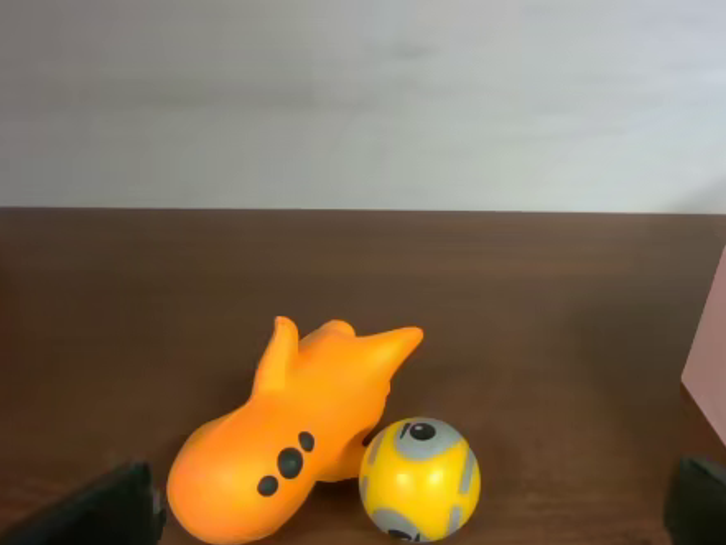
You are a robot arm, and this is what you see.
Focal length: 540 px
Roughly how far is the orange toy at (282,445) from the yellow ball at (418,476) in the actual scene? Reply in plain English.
Straight-line distance, the orange toy at (282,445) to the yellow ball at (418,476): 7 centimeters.
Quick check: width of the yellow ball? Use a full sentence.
The width of the yellow ball is 6 centimeters.
